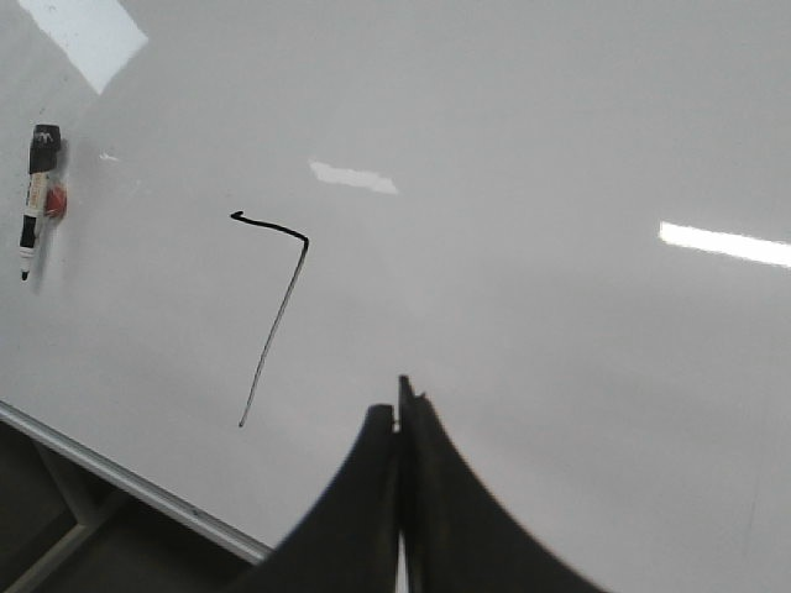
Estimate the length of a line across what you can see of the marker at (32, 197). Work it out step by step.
True span ≈ 12.2 cm
Edges: (20, 253), (50, 125)
Span in the image = sqrt((50 - 20)^2 + (253 - 125)^2) = 131 px
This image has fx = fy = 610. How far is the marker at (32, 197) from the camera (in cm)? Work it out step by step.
Distance = focal length * true span / span in the image = 610 * 12.2 / 131 = 56.8 cm
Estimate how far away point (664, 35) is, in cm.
34.7
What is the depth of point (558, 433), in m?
0.351
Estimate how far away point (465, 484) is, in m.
0.083
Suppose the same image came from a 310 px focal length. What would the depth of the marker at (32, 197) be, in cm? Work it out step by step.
Distance = focal length * true span / span in the image = 310 * 12.2 / 131 = 28.9 cm
